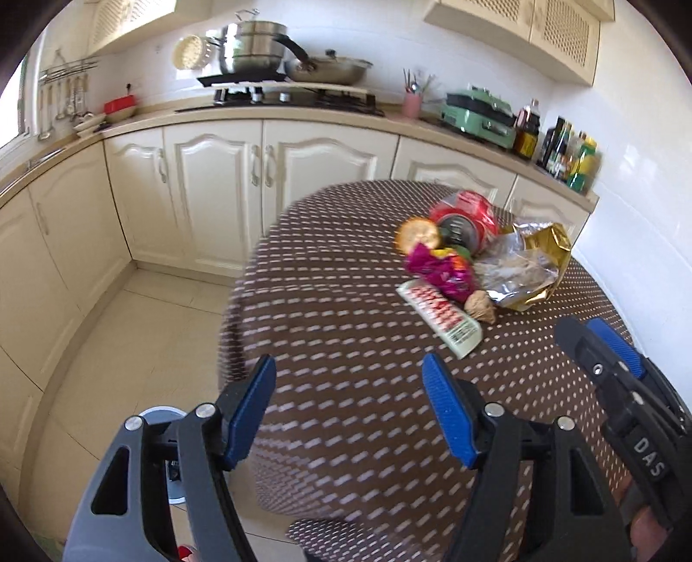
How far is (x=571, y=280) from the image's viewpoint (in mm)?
316

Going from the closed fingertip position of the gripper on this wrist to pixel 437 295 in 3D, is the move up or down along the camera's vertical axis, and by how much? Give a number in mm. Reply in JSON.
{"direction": "up", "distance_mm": 28}

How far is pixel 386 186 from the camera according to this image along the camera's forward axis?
1.398ft

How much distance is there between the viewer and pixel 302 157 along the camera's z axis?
0.730 m

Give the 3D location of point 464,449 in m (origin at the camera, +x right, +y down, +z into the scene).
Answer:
(0.036, 0.050, 0.065)

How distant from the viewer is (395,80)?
92.5cm

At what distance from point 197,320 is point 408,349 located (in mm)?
1057

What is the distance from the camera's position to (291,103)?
2.248ft

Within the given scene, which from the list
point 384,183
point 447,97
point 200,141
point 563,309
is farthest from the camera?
point 447,97

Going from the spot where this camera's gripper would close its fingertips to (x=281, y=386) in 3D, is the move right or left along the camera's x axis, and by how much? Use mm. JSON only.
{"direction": "left", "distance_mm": 41}

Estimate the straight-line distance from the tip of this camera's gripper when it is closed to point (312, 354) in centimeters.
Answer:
4.7

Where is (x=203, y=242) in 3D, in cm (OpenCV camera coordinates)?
(-60.1, -19.0, 97.8)

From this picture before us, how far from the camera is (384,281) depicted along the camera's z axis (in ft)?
0.783

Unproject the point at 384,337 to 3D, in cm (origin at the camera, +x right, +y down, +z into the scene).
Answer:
(2.6, 3.6, 19.0)

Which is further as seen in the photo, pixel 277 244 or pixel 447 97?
pixel 447 97

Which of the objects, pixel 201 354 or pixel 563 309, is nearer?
pixel 563 309

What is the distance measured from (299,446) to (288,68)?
103.3 cm

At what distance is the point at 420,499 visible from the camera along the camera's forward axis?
0.346 feet

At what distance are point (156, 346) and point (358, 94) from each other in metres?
1.289

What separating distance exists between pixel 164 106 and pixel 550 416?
1907 mm

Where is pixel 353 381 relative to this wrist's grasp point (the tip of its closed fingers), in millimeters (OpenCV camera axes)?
(3, 24, 29)

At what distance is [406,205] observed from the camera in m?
0.374

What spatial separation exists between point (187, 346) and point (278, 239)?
884mm

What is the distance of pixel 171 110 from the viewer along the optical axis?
763 millimetres

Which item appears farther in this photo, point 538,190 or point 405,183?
point 538,190

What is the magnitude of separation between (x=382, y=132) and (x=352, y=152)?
10.9cm

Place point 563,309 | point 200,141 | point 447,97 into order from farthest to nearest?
point 447,97 → point 200,141 → point 563,309
